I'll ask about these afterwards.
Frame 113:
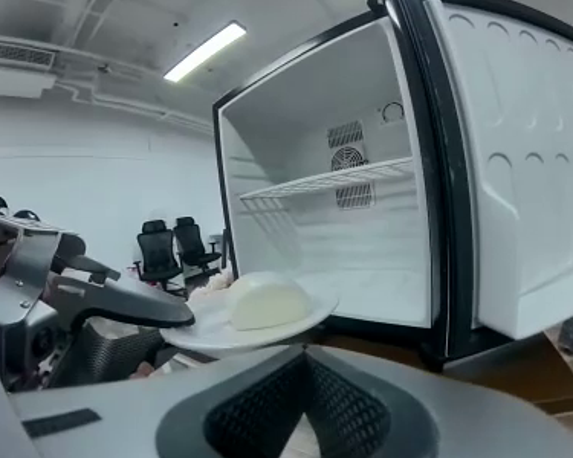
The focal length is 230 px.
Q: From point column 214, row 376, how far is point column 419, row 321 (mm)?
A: I get 282 mm.
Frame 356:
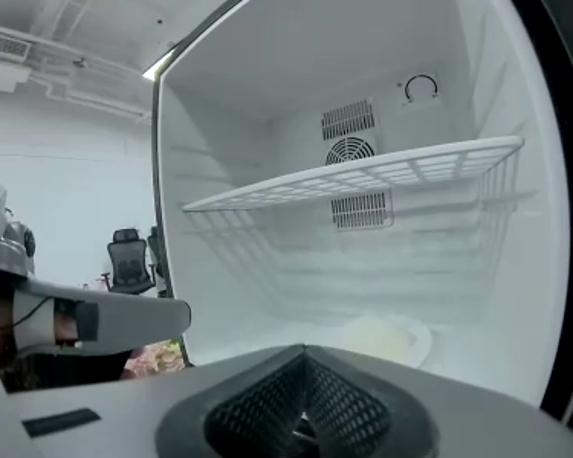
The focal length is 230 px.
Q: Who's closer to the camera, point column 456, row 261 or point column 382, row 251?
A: Pretty sure it's point column 456, row 261.
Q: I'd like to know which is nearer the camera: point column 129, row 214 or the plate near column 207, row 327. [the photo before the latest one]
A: Closer: the plate near column 207, row 327
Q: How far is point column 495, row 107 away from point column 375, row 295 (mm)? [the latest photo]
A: My estimate is 294 mm.
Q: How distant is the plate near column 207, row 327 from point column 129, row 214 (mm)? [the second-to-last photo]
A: Estimated: 3868 mm.
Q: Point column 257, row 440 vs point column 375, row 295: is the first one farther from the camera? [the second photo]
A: no
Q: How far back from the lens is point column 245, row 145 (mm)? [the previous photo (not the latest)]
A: About 521 mm from the camera.
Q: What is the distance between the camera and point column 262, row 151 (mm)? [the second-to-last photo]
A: 557 mm, roughly.
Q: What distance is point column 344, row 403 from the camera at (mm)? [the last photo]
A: Close to 72 mm.
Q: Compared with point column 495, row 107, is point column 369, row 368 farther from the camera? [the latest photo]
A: no
